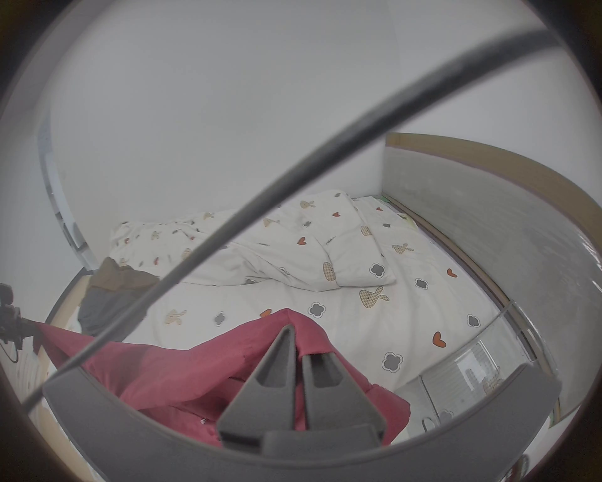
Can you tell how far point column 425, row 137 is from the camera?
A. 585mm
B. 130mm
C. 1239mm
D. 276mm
A
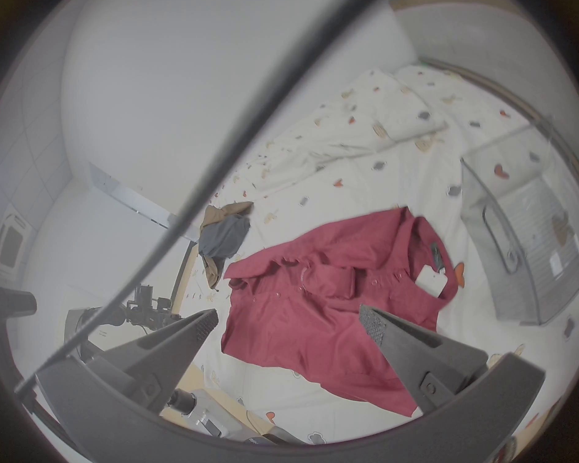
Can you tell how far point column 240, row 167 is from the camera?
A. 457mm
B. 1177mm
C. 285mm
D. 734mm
B
